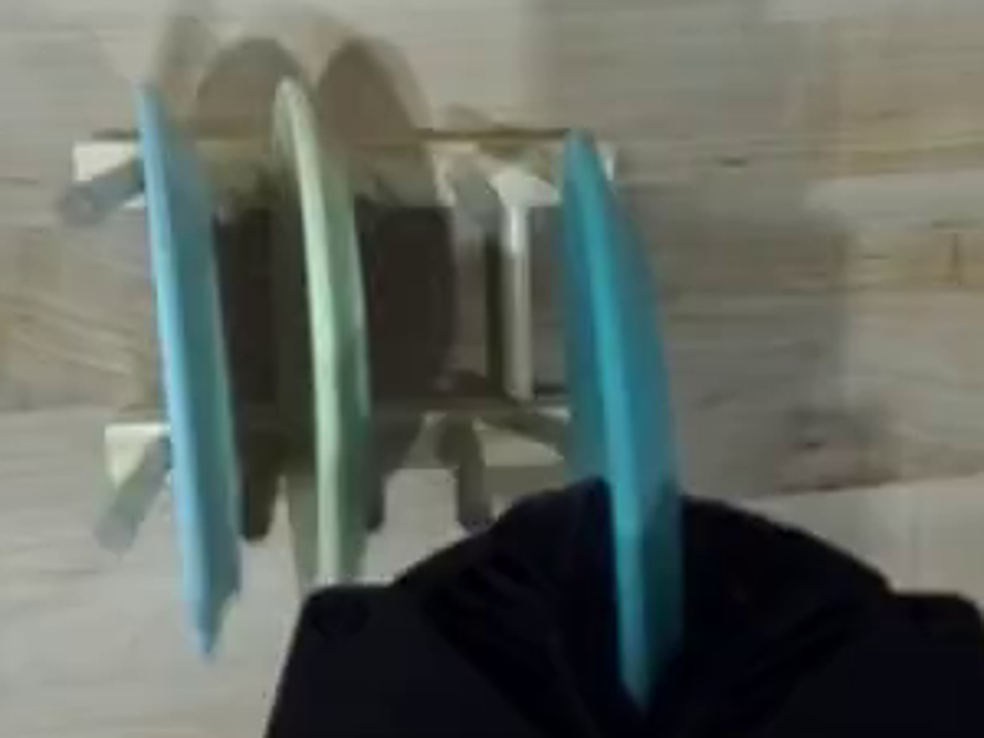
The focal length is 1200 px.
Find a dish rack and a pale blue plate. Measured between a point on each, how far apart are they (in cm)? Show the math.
Dish rack: at (460, 227), depth ≈ 30.8 cm
Pale blue plate: at (185, 359), depth ≈ 20.4 cm
Difference across the image ≈ 5.2 cm
Depth difference = 30.8 - 20.4 = 10.4 cm
Straight-line distance = √(difference across the image² + depth difference²) = √(5.2² + 10.4²) = 11.6 cm
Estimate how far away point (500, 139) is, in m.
0.297
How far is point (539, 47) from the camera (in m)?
0.303
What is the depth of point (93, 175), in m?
0.280
